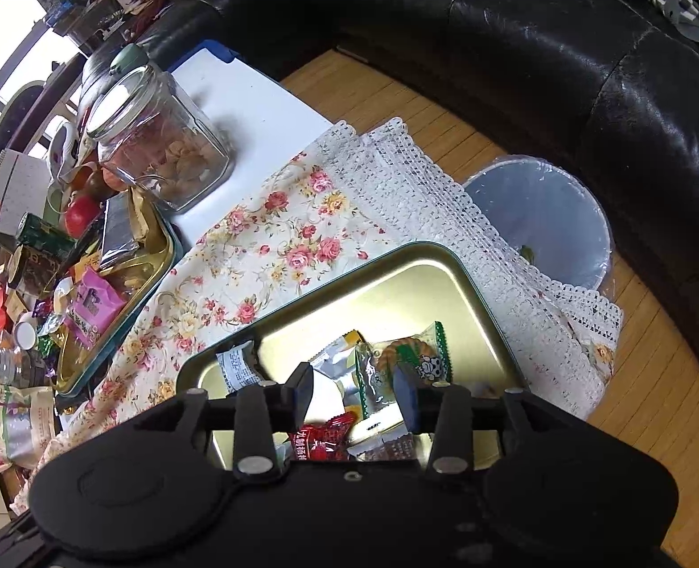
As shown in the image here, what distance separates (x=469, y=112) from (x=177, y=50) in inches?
29.29

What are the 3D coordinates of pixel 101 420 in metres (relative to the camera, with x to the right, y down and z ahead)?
(-0.363, 0.197, 0.355)

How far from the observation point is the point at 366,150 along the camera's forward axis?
1.157 feet

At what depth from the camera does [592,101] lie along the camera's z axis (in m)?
0.30

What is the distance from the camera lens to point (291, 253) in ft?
1.16

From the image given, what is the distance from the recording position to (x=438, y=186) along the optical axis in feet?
1.13

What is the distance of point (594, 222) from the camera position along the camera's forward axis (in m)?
0.33

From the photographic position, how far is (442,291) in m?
0.30

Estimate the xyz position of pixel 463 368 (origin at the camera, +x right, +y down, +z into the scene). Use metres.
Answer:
(0.100, 0.074, 0.273)

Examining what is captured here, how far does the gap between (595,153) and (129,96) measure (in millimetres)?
619

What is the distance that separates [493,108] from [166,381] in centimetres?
69.9

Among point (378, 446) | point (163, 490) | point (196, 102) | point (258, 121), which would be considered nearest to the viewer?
point (163, 490)

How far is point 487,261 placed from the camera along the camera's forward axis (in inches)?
11.61

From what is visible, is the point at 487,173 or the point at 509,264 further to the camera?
the point at 487,173

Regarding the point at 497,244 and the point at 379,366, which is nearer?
the point at 379,366

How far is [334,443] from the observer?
0.838 ft

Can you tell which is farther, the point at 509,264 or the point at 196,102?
the point at 196,102

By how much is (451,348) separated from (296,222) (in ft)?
0.70

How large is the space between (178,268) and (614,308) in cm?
49.6

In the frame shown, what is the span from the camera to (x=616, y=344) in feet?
0.87

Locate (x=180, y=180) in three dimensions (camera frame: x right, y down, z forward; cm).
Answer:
(-22.3, -13.7, 38.5)

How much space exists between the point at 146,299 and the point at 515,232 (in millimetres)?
498

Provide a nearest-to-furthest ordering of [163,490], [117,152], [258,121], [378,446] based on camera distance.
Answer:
[163,490], [378,446], [117,152], [258,121]
